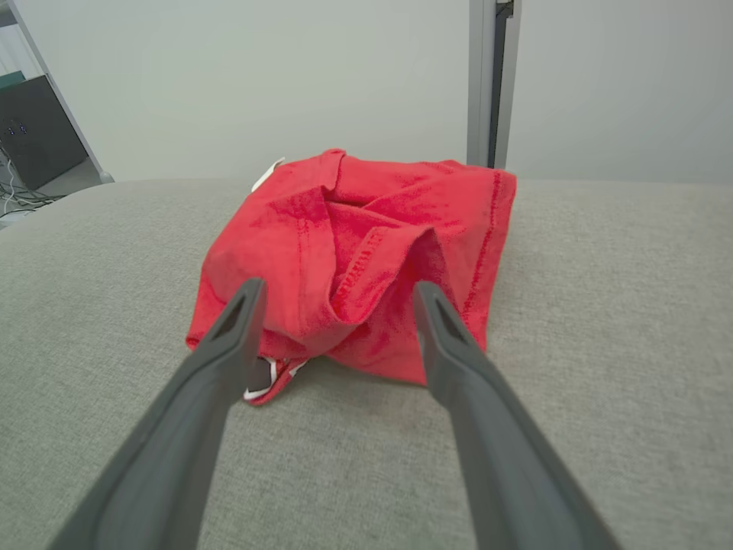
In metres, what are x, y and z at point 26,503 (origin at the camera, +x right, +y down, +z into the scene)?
(-0.167, 0.113, 0.165)

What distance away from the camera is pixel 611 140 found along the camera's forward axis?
559 millimetres

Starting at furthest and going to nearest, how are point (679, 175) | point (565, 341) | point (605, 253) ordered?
point (679, 175) → point (605, 253) → point (565, 341)

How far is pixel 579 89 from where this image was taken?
531 millimetres

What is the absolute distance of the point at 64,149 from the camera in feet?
5.886

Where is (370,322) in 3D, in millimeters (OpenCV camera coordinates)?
(1, 22, 173)

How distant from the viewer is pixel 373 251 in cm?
13.3

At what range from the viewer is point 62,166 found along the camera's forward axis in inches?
70.77

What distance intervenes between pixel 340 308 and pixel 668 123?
62.3 cm

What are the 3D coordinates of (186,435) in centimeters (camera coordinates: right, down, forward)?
(-3.1, 2.7, 6.1)

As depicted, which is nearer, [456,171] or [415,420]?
[415,420]

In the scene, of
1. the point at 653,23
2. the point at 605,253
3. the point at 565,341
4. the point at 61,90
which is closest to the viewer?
the point at 565,341

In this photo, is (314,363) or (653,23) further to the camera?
(653,23)

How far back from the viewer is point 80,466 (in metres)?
0.175

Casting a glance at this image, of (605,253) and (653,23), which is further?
(653,23)

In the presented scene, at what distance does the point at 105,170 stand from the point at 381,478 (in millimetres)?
1162

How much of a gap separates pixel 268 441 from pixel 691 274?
0.256 metres

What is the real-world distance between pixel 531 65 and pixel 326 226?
51.4cm

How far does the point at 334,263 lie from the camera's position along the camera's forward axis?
5.64 inches

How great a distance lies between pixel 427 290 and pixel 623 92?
0.592 meters

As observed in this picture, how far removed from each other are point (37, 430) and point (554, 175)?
69.3 centimetres

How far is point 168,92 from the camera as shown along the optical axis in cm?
74.8

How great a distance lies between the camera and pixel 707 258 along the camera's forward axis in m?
0.234
